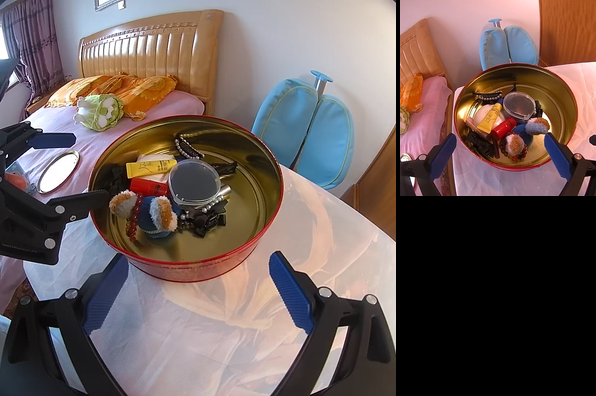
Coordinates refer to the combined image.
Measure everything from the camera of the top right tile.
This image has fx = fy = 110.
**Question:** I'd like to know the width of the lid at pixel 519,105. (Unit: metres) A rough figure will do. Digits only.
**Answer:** 0.08

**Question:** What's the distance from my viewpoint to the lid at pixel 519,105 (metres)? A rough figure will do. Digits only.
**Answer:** 0.25

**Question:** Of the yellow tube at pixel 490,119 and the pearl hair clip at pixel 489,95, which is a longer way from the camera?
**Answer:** pearl hair clip

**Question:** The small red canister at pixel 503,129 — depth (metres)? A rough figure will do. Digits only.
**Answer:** 0.21

